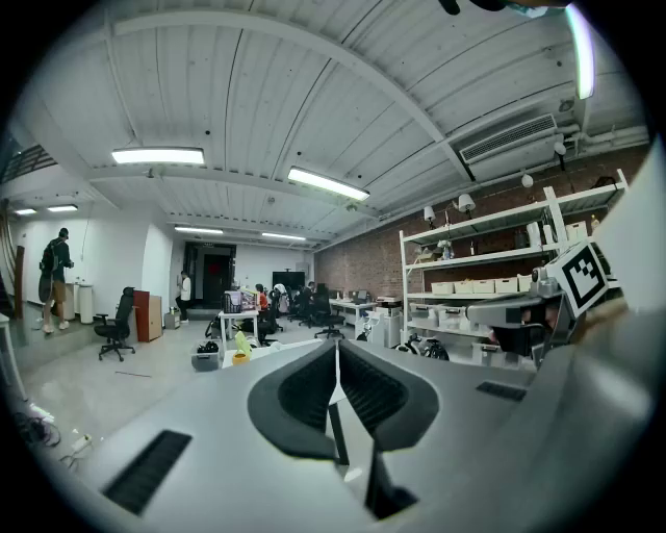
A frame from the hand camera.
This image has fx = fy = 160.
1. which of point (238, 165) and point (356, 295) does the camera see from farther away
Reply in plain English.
When point (238, 165) and point (356, 295) are compared by camera distance, the farther is point (356, 295).
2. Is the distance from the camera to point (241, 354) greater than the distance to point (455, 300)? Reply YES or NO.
NO
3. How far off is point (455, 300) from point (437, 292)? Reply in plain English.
Straight-line distance, point (437, 292) to point (455, 300): 0.5 metres.
